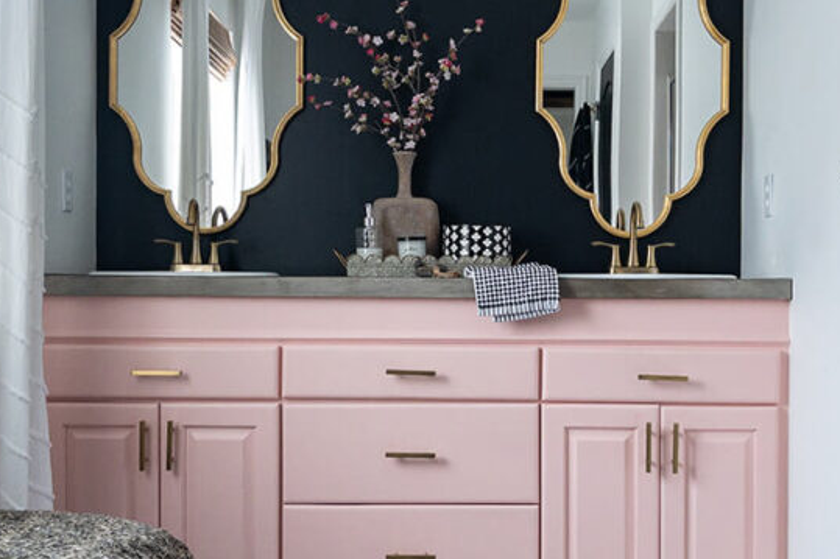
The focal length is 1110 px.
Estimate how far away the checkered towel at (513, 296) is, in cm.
282.4
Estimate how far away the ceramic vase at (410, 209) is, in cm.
338.5
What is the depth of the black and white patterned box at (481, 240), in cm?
342.8
